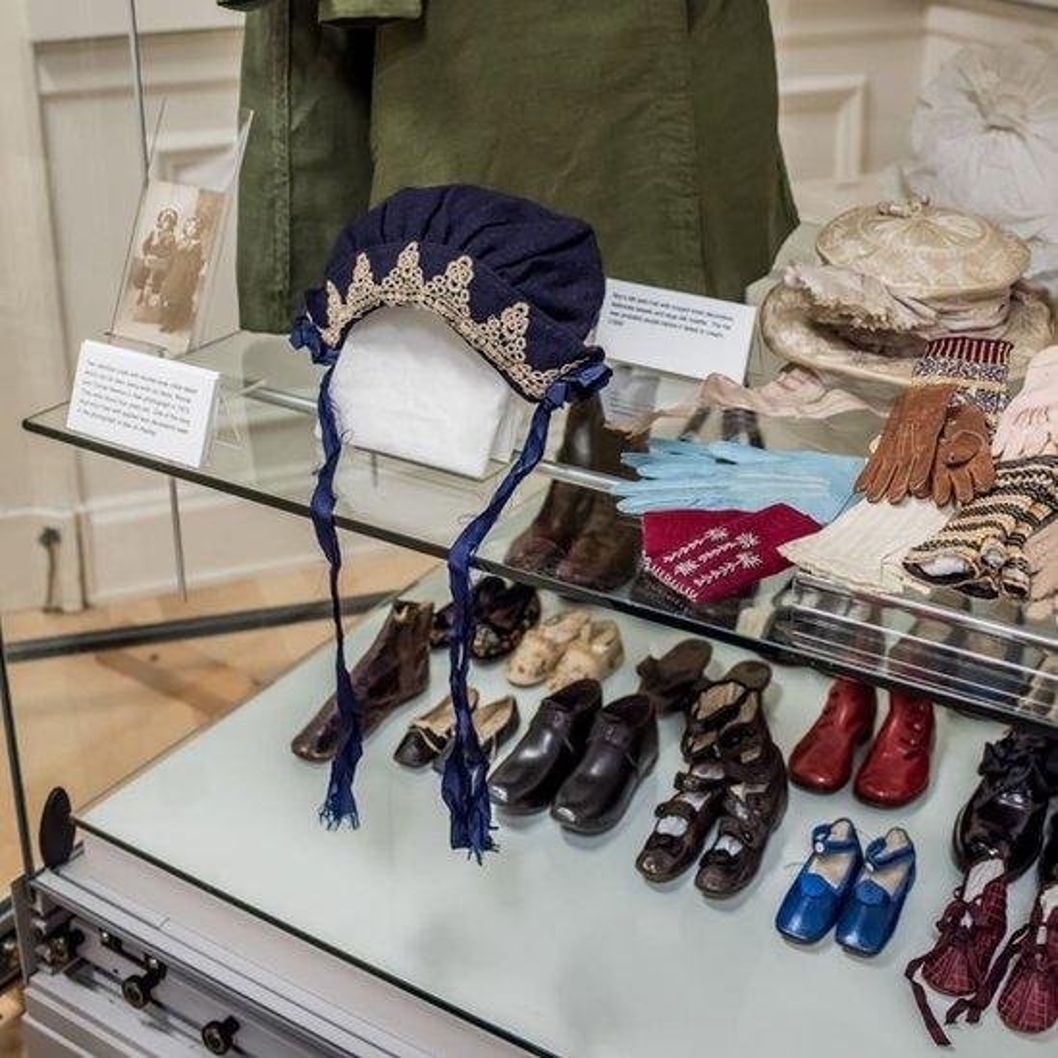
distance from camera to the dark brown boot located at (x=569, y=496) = 6.0 feet
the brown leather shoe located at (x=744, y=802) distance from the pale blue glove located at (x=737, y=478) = 1.4 feet
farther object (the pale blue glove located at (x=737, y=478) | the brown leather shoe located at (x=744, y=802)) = the brown leather shoe
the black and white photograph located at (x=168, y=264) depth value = 6.6 feet
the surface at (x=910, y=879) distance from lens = 6.6 feet
